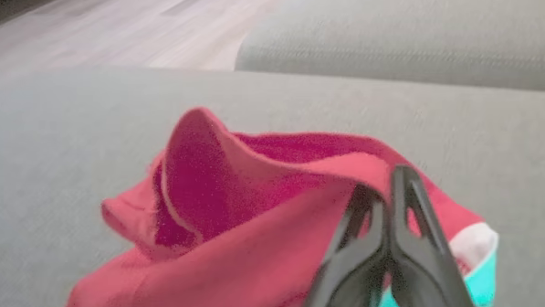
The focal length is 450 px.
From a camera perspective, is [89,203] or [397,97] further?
[397,97]

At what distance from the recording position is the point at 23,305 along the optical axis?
0.294 m

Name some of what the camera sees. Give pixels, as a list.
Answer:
- garment (210, 256)

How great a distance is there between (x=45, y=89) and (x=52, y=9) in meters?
2.058

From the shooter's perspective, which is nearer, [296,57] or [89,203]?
[89,203]

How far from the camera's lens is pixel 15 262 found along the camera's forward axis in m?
0.325

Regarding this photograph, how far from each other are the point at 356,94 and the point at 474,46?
0.706 feet

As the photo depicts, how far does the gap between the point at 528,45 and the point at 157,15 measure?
1.766 metres

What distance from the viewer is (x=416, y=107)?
1.206 feet

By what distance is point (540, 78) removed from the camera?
1.562 feet

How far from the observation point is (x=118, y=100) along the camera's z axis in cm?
49.9

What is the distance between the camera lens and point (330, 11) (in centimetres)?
66.1

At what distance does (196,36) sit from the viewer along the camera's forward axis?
1734 mm

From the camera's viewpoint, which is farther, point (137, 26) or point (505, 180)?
point (137, 26)

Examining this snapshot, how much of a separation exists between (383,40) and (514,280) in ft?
1.400

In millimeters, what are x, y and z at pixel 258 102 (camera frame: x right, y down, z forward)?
(-11, -47, 430)

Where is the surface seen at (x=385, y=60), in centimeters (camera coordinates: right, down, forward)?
(14.4, -12.1, 56.7)

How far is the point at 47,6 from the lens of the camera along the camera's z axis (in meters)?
2.435
